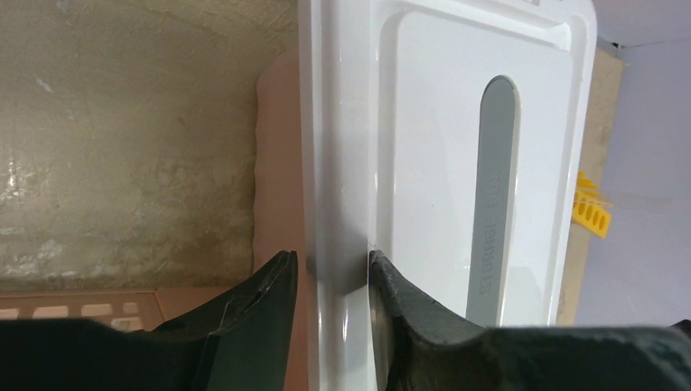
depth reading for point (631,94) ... 0.707 m
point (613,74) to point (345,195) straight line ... 0.788 m
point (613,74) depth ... 0.677 m
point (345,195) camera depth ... 0.134 m
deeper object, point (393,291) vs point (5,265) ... point (5,265)
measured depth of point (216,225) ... 0.264 m
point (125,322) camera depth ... 0.197 m
